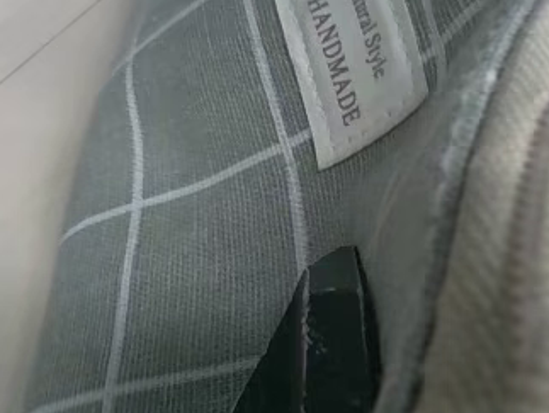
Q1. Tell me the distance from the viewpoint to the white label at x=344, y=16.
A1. 11.4 centimetres

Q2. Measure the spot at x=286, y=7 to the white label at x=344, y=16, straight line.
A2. 1.4 centimetres

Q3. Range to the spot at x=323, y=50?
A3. 11.5 centimetres

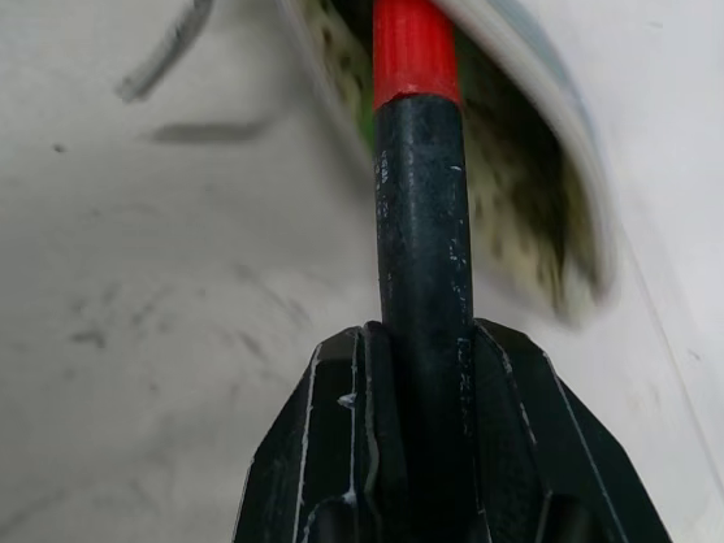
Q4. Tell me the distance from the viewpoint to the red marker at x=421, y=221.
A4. 9.2 centimetres

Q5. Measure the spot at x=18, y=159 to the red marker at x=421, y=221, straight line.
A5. 11.2 centimetres

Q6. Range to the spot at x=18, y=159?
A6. 13.5 centimetres

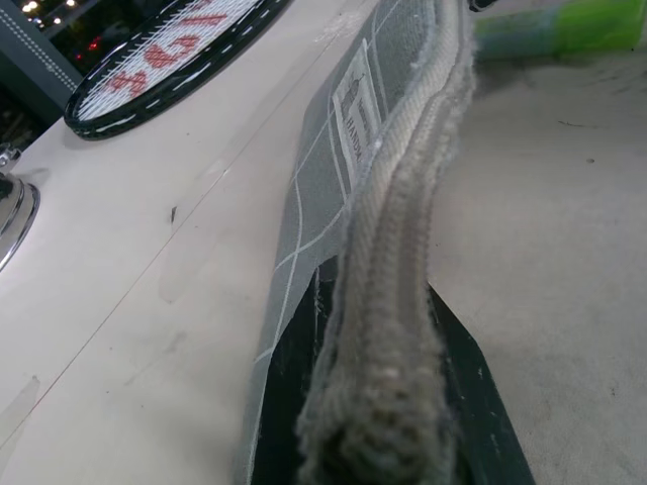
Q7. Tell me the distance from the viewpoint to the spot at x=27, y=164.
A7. 44.9 centimetres

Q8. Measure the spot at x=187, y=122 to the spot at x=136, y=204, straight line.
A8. 8.7 centimetres

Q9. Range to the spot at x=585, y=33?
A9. 17.8 centimetres

